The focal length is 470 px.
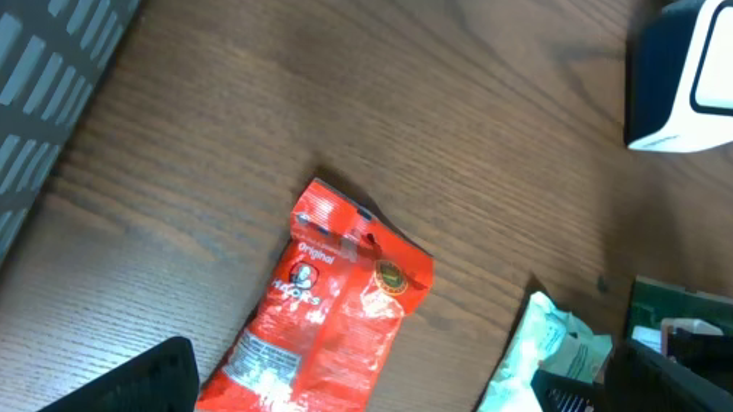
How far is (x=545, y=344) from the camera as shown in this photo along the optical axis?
0.377 m

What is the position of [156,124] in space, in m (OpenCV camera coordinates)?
(-0.136, -0.054, 0.314)

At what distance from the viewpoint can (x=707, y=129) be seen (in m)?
0.356

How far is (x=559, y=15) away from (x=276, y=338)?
0.343 m

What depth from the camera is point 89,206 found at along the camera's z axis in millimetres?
306

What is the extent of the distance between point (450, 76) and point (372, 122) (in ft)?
0.246

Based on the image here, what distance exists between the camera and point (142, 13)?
312mm

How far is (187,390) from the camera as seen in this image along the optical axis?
9.7cm

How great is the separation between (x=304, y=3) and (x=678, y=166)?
1.194ft

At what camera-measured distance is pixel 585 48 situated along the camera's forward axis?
39.6 cm

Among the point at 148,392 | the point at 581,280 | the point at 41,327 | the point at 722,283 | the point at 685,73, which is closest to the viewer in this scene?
the point at 148,392

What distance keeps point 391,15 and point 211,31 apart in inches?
5.10

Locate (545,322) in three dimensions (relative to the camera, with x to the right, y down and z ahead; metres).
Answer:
(0.147, 0.096, 0.378)

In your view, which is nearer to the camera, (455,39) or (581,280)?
(455,39)

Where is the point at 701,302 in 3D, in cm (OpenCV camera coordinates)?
(31.8, 9.2, 42.5)

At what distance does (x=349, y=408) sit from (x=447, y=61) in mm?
262

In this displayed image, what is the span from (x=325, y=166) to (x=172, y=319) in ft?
0.474

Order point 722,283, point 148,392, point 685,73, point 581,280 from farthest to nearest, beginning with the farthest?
point 722,283 → point 581,280 → point 685,73 → point 148,392

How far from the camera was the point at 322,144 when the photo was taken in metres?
0.341

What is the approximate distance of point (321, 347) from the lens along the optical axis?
309mm

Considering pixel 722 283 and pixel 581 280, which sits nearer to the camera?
pixel 581 280

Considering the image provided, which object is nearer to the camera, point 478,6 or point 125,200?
point 125,200

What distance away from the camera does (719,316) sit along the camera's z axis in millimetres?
430
